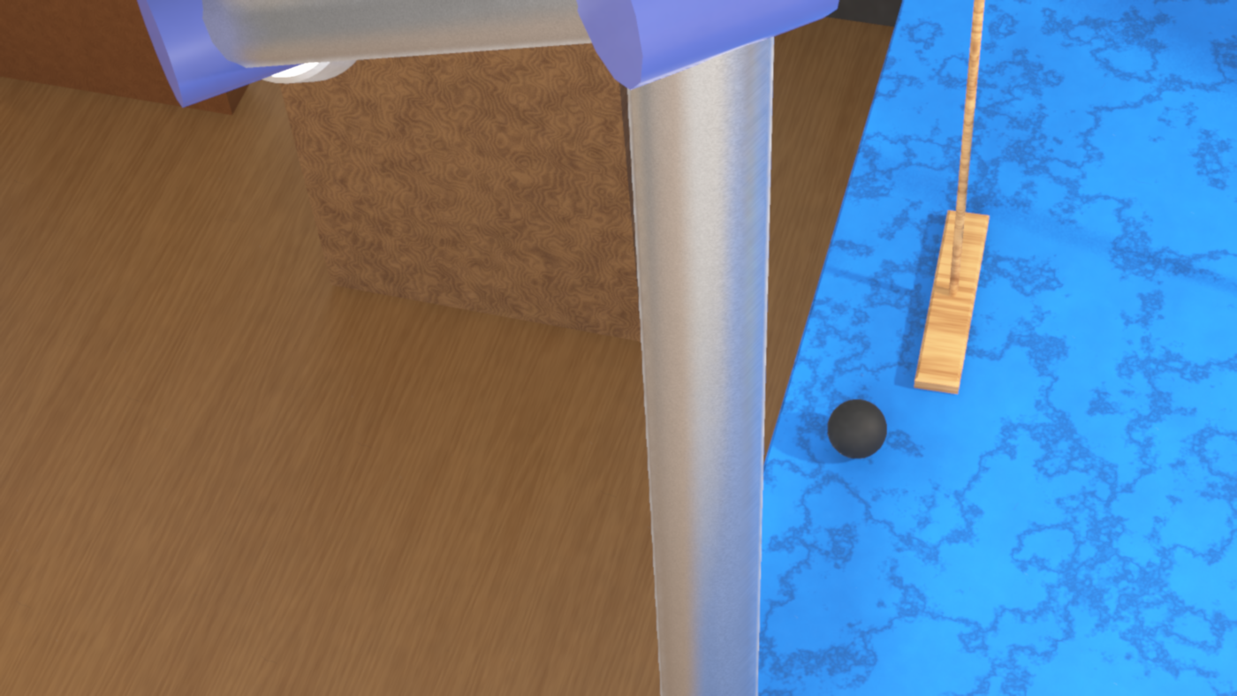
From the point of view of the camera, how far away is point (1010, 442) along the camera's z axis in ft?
4.69

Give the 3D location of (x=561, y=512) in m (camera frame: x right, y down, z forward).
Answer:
(-0.068, 0.197, 2.559)

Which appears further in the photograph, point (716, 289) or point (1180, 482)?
point (1180, 482)

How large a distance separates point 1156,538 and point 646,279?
71.1 cm

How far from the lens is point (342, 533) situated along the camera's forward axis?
2560mm

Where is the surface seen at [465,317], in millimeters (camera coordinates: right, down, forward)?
(-198, -39, 2761)

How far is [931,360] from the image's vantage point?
146.3 cm

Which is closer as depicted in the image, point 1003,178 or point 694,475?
point 694,475

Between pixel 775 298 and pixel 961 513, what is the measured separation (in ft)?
4.47

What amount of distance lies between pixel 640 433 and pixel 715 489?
1.77 meters

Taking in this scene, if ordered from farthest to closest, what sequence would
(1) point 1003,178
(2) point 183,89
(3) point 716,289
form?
1. (1) point 1003,178
2. (2) point 183,89
3. (3) point 716,289

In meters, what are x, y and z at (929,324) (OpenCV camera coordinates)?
(0.216, -0.016, 1.483)

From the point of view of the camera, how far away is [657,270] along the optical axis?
2.468 feet

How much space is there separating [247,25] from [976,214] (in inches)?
31.17

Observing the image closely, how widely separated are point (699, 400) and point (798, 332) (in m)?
1.91

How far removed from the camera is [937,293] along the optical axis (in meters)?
1.50

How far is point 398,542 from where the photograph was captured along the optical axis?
8.356 feet

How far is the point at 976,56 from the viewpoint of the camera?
4.325ft

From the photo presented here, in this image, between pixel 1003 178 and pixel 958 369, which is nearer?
pixel 958 369

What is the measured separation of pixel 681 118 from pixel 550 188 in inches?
73.11

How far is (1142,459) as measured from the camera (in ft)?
4.64

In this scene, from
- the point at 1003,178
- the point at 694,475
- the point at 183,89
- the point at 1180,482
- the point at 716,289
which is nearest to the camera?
the point at 716,289

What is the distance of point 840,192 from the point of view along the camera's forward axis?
2.86 meters
